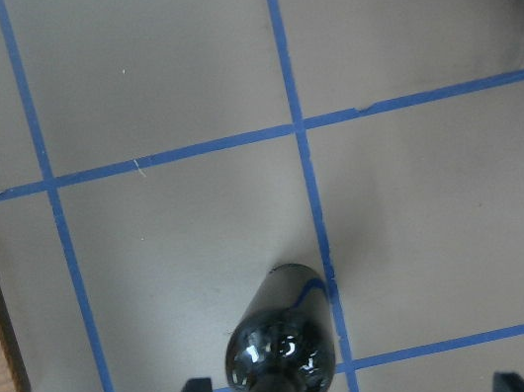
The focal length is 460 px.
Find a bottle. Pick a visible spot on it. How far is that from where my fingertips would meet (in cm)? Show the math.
Where the fingertips would meet: at (349, 381), depth ~ 16.0 cm
Bottle: at (281, 353), depth ~ 27.7 cm
Forward = object depth - fingertip depth = 27.7 - 16.0 = 11.7 cm
Right of the fingertips ~ -3.2 cm
Down from the fingertips ~ 2.5 cm
Straight-line distance = sqrt(forward**2 + right**2 + down**2) = sqrt(11.7**2 + (-3.2)**2 + 2.5**2) = 12.4 cm
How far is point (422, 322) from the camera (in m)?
0.449
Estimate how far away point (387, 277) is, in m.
0.444
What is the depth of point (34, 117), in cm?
42.6
